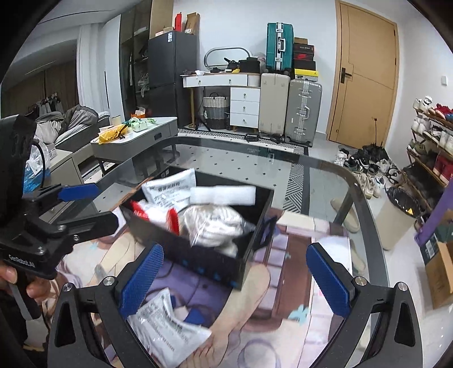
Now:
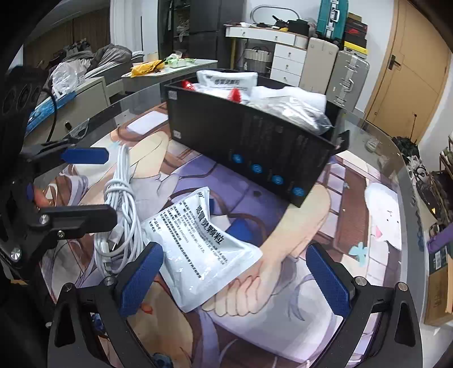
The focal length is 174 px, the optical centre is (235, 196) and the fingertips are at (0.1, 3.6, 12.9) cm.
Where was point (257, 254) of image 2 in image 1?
[207, 333]
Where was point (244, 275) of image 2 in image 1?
[202, 346]
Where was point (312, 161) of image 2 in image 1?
[232, 269]
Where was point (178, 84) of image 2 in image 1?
[127, 203]
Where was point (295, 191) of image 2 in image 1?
[232, 283]
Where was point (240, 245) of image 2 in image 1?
[194, 330]
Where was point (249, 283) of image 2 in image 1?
[207, 350]
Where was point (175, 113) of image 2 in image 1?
[131, 227]
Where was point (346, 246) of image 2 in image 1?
[286, 313]
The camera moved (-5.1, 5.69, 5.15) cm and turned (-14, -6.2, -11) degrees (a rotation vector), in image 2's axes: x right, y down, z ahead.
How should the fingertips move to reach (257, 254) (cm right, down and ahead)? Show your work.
Match in image 1: (207, 333)
Lens distortion: too large to triangulate
Depth ≈ 11.7 cm
Right of the camera ≈ 1.6 cm
Down from the camera ≈ 4.1 cm
From the fingertips = (right, down, depth) - fingertips = (1.6, 4.1, 11.7) - (0.1, 3.6, 12.9) = (1.5, 0.5, -1.2) cm
Between the fingers? yes
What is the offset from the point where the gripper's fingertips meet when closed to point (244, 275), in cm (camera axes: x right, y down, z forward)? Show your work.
Match in image 1: (202, 346)
Lens distortion: too large to triangulate
Depth ≈ 11.7 cm
Right of the camera ≈ 0.7 cm
Down from the camera ≈ 5.8 cm
From the fingertips = (right, down, depth) - fingertips = (0.7, 5.8, 11.7) - (0.1, 3.6, 12.9) = (0.6, 2.2, -1.2) cm
Between the fingers? maybe
